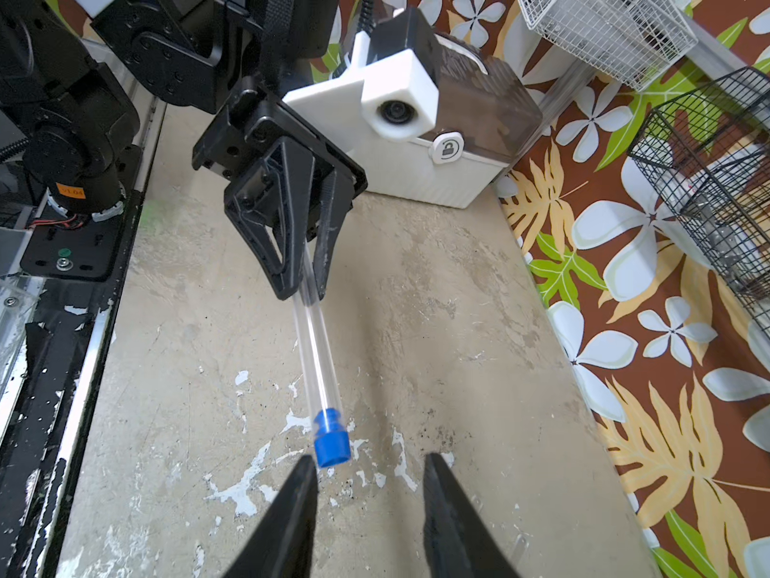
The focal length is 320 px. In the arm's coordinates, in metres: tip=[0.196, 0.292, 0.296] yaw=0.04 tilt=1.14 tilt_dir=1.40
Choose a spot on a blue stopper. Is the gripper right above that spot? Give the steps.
Blue stopper: pixel (331, 437)
Spot straight below the gripper: (244, 520)
Error right in the image ≈ 0.000 m
Error up in the image ≈ 0.017 m
Image right, in the arm's axes = (cos(yaw), sin(yaw)) = (cos(0.04), sin(0.04)) = (0.999, 0.040)
Image up, in the arm's axes = (-sin(yaw), cos(yaw)) = (-0.040, 0.999)
Move = error right × image right + error up × image up = 0.000 × (0.999, 0.040) + 0.017 × (-0.040, 0.999) = (-0.001, 0.017) m
Target = tip + move = (0.196, 0.292) + (-0.001, 0.017) = (0.195, 0.309) m
Distance to move = √((-0.001)² + 0.017²) = 0.017 m
Lined up (within 0.02 m)? 0.017 < 0.02, so yes
